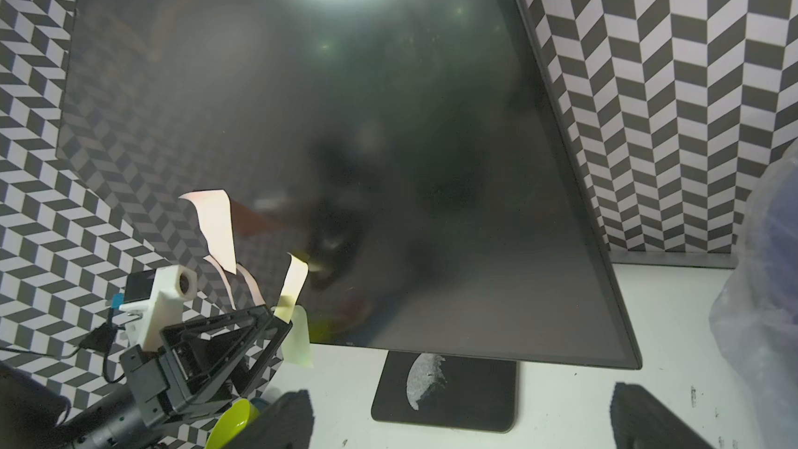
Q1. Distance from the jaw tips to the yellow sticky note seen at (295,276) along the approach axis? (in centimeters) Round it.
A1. 19 centimeters

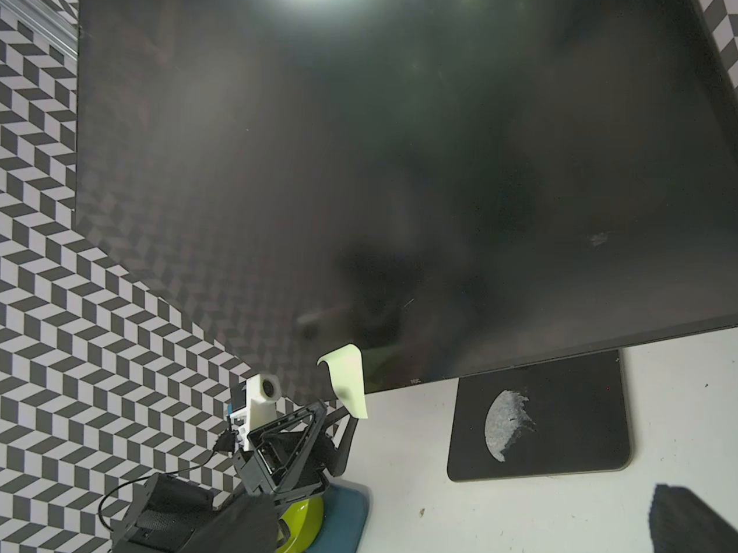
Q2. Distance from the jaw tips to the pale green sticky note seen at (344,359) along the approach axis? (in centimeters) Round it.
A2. 26 centimeters

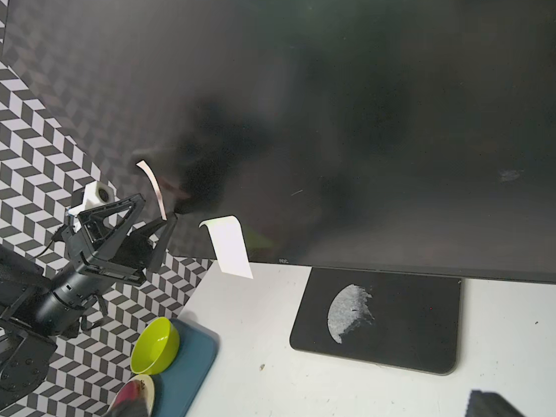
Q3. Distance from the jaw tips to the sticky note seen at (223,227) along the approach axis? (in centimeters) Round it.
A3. 27 centimeters

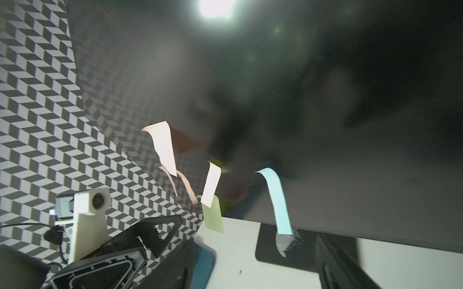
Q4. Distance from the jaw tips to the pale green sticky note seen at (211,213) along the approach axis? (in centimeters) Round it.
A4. 16 centimeters

